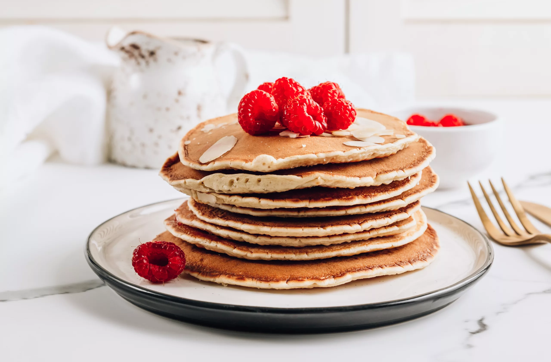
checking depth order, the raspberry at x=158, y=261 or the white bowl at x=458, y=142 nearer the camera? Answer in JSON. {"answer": "raspberry"}
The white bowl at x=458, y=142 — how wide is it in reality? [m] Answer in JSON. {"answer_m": 0.074}
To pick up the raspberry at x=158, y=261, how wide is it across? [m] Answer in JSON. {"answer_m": 0.023}
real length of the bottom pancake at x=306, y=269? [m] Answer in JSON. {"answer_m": 0.109}
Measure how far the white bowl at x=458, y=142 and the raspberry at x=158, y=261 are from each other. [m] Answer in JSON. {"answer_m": 0.249}
